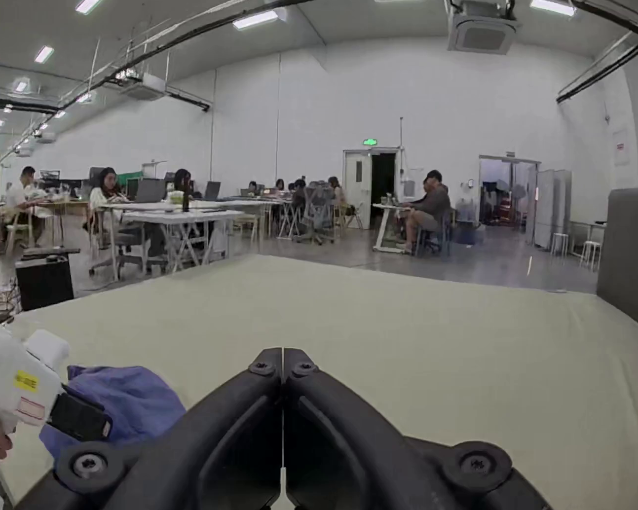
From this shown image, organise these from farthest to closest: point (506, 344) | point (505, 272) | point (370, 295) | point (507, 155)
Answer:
point (507, 155) → point (505, 272) → point (370, 295) → point (506, 344)

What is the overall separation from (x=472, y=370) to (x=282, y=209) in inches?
204.47

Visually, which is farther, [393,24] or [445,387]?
[393,24]

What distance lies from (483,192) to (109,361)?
780.5 centimetres

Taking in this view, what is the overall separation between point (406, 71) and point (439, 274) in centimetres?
559.2

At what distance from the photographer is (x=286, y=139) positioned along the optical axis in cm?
734.4

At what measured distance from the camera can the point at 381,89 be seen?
6304mm

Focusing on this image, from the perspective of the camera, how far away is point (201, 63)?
7027 millimetres

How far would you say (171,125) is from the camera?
333.10 inches

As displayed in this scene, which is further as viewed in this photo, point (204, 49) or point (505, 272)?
point (204, 49)

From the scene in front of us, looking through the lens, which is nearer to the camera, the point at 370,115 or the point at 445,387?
the point at 445,387

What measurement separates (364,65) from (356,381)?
7855 millimetres

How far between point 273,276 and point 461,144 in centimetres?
667.5

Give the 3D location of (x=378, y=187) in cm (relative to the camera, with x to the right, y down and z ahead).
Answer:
(154.9, -168.4, 693.1)

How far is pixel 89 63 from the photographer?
517.4 cm

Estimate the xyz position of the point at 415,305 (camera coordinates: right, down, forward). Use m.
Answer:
(0.347, 0.183, 0.965)

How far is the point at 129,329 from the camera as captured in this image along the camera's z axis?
610 mm

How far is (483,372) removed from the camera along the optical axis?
542 millimetres

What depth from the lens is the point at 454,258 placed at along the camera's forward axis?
14.338ft

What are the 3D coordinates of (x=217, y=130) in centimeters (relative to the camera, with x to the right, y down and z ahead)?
(-317.9, -395.9, 793.6)

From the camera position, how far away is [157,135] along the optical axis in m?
8.754

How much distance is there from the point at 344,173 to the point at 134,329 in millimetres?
6977

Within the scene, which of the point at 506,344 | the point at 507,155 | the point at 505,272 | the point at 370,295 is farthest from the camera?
the point at 507,155
